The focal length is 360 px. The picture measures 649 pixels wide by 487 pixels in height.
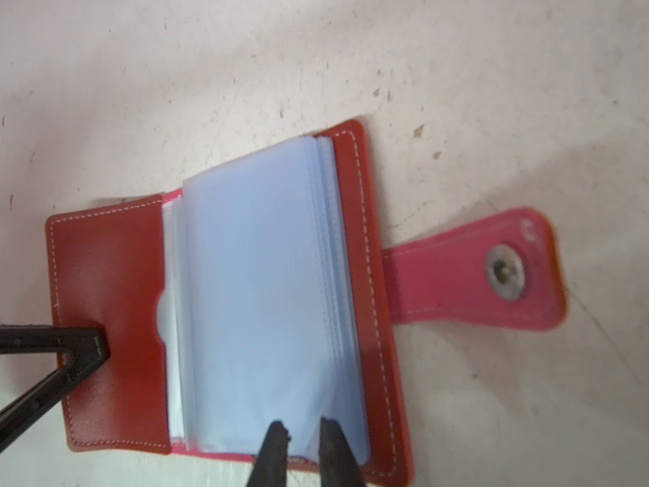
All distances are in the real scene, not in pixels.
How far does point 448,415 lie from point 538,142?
75 millimetres

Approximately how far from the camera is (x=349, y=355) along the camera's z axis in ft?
0.359

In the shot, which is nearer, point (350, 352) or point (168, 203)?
point (350, 352)

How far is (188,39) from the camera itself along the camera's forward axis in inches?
6.35

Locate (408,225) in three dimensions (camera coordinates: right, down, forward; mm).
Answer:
(25, -5, 113)

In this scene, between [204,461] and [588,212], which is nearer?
[588,212]

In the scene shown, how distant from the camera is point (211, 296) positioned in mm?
131

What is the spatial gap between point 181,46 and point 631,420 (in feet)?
0.658

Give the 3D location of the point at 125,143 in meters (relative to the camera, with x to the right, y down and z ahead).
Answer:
(-0.102, -0.048, 0.175)

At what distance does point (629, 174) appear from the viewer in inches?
3.62

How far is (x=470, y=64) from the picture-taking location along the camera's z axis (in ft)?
0.356

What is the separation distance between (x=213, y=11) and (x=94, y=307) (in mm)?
137

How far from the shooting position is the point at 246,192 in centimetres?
12.5

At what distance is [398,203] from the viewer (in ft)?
0.377

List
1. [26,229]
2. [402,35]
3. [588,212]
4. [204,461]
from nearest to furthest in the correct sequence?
[588,212] < [402,35] < [204,461] < [26,229]

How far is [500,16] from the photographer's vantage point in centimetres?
10.6

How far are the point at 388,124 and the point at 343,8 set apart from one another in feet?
0.152
